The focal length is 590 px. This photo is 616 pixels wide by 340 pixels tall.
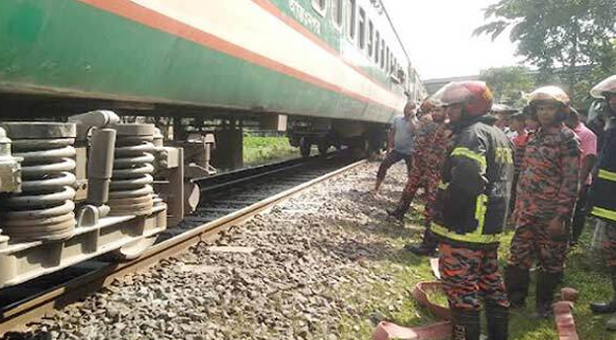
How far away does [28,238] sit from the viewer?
9.19ft

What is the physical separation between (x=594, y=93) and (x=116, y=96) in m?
3.89

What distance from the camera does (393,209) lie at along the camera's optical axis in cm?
885

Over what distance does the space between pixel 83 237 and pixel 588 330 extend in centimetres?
375

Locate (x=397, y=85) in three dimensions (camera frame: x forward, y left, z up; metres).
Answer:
(18.18, -2.75, 2.60)

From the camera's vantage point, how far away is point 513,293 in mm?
4912

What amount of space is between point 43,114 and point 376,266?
311 cm

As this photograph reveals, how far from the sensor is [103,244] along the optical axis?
3.52m

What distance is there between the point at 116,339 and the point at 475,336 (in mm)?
2156

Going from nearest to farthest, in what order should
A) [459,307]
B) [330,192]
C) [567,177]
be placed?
[459,307] < [567,177] < [330,192]

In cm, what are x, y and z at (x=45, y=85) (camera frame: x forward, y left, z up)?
(292, 131, 42)

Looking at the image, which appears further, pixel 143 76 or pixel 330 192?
pixel 330 192

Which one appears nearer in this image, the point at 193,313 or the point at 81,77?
the point at 81,77

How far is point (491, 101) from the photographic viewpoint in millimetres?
3754

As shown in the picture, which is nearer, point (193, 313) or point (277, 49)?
point (193, 313)

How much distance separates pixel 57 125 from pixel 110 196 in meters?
0.81

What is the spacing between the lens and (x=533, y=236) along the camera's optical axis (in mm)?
4753

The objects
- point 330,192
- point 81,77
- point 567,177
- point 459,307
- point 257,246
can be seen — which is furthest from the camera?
point 330,192

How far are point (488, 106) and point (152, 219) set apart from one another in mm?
2378

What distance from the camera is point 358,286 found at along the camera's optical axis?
482 centimetres

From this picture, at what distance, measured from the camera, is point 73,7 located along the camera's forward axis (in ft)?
9.44

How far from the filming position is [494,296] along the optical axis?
3.87 m

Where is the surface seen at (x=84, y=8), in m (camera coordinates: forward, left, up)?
(2.95, 1.12, 0.81)
